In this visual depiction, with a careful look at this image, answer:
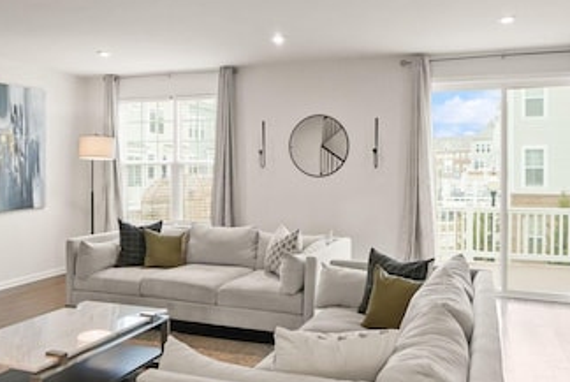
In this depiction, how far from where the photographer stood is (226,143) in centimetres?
667

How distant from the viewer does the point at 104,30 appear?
494 centimetres

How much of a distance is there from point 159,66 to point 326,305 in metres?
3.98

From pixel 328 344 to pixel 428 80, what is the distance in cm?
443

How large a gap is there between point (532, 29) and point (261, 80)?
3.02m

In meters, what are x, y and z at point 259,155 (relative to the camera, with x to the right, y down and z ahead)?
(-0.30, -0.43, 6.64)

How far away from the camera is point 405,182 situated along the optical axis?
19.7ft

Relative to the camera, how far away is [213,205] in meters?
6.70

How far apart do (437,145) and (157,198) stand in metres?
3.63

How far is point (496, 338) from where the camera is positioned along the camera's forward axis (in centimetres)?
224

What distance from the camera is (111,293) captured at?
15.9ft

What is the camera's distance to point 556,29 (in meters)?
4.80

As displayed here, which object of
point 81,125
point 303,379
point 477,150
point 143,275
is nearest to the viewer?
point 303,379

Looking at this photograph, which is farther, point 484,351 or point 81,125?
point 81,125

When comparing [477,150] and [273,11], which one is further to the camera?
[477,150]

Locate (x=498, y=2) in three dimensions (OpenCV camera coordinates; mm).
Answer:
(1569, -1383, 4025)

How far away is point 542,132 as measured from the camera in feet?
18.9

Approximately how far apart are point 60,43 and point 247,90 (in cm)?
214

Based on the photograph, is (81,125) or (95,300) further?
(81,125)

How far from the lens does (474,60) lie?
5820mm

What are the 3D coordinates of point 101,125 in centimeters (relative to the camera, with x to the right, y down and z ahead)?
(-246, -88, 748)

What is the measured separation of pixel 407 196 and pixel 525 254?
1.38m

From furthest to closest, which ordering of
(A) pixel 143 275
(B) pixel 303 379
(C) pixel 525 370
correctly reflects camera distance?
(A) pixel 143 275
(C) pixel 525 370
(B) pixel 303 379
